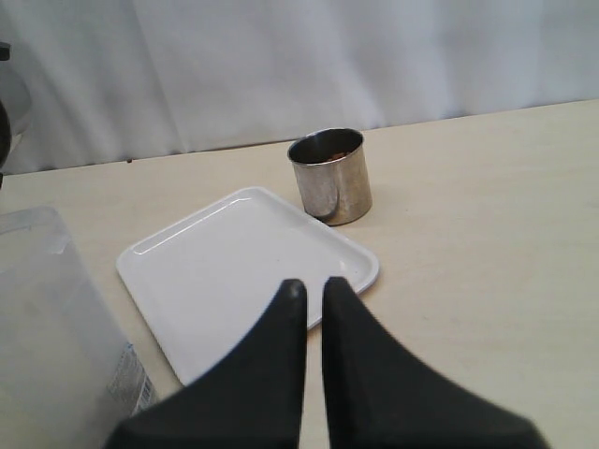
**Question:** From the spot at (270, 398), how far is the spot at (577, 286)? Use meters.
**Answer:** Estimated: 0.362 meters.

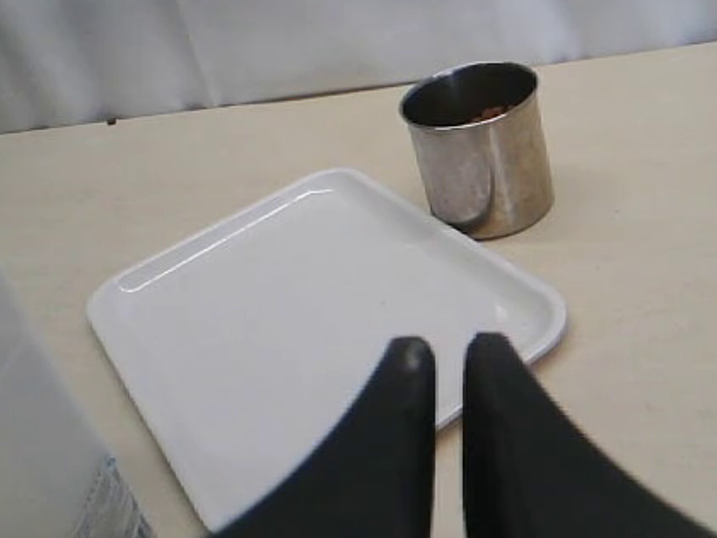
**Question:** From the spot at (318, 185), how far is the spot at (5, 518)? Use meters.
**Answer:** Estimated: 0.353 meters.

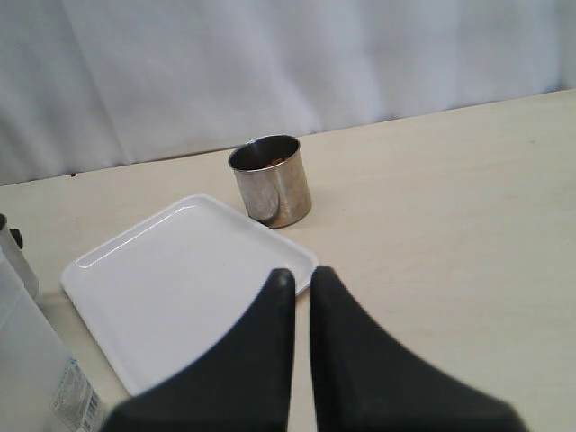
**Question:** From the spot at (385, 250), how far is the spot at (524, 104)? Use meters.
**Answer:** Estimated: 0.353 meters.

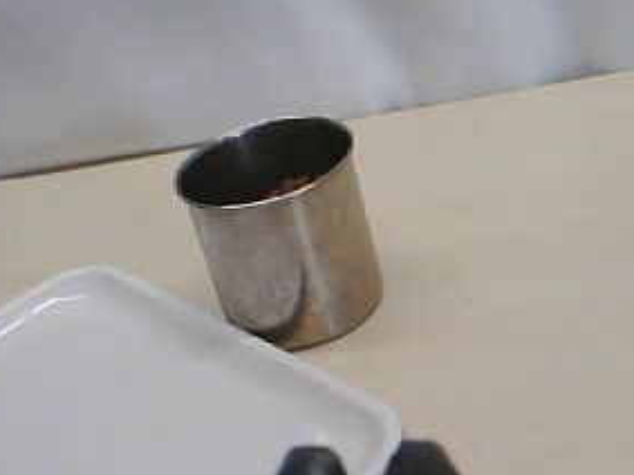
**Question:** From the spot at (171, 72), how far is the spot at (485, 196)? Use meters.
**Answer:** Estimated: 0.239 meters.

